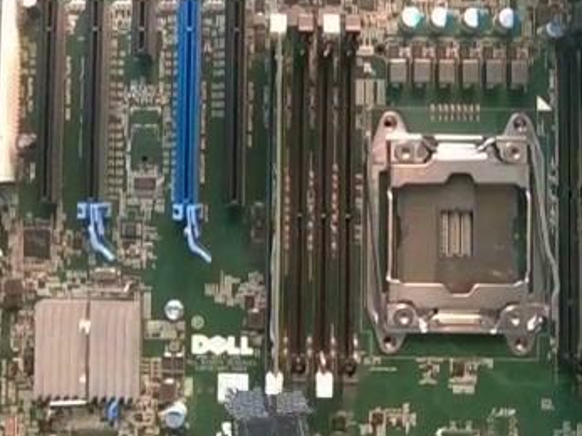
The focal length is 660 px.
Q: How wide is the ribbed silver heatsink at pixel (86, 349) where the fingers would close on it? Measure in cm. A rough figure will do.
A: 4 cm.
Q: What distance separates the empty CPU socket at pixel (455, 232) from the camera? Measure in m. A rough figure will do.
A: 0.28 m.
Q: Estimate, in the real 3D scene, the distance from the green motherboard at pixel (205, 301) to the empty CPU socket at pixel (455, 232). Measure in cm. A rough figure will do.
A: 11 cm.
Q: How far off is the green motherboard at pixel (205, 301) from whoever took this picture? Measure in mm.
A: 287 mm.
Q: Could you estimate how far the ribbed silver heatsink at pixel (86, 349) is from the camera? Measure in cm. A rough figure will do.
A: 28 cm.
